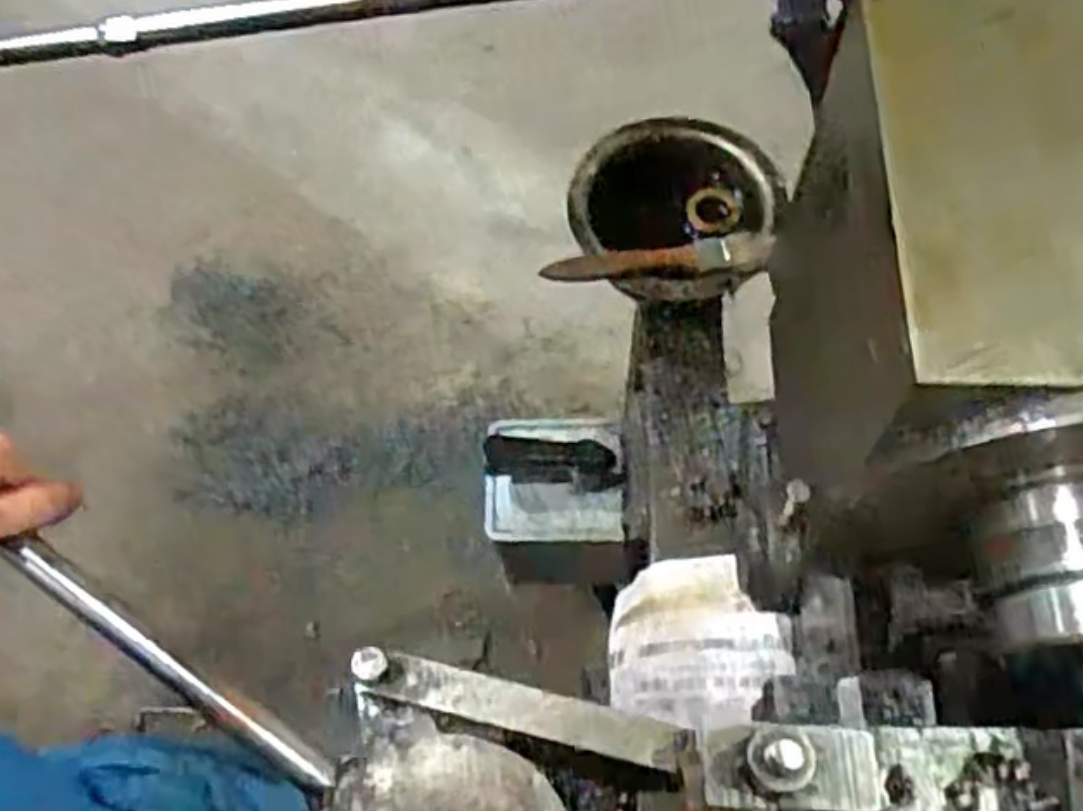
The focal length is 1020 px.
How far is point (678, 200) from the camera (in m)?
0.632
